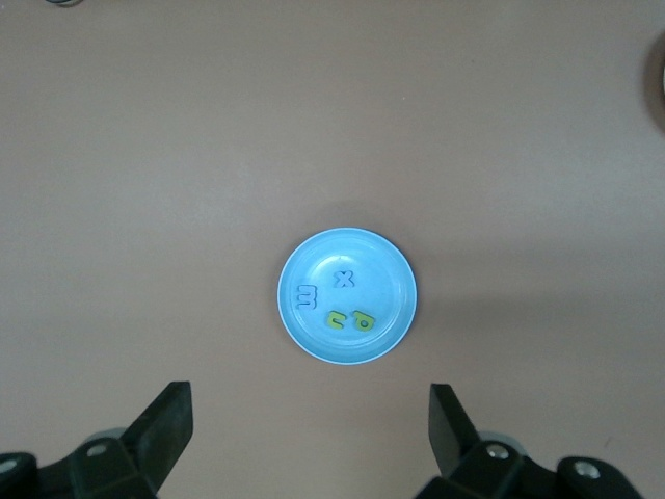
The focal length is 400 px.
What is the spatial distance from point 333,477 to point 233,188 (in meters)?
0.472

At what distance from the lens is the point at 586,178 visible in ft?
1.901

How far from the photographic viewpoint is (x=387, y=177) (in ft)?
1.935

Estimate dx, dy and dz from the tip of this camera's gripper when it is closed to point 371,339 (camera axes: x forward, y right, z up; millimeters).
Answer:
(432, 63, -64)

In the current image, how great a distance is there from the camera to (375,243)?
1.915 ft

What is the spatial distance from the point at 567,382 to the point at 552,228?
0.233m

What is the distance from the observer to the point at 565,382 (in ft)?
1.975

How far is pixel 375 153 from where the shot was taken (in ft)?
1.928

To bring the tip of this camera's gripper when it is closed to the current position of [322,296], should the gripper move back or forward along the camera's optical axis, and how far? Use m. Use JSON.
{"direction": "forward", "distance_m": 0.437}

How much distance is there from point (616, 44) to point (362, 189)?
0.412m

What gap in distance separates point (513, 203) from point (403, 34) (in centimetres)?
29.0

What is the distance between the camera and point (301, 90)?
0.584 m

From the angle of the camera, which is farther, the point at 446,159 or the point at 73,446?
the point at 73,446

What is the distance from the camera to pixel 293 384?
61.8 centimetres

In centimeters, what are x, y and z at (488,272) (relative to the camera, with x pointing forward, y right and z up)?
(59.4, 22.6, -2.8)

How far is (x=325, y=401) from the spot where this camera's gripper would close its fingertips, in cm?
48.3

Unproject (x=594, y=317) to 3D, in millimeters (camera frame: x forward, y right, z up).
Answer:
(594, 385, -95)

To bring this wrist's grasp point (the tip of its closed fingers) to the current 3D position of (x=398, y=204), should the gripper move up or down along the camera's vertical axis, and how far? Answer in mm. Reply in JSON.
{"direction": "up", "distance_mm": 135}

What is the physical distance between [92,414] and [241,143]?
0.485 metres

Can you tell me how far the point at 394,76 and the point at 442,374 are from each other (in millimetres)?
446

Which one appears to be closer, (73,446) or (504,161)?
(504,161)

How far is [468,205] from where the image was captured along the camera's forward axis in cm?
58.8

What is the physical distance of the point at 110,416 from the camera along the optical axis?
2.075 feet

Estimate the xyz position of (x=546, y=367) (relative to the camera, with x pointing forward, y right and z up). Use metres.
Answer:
(0.601, 0.316, -0.171)
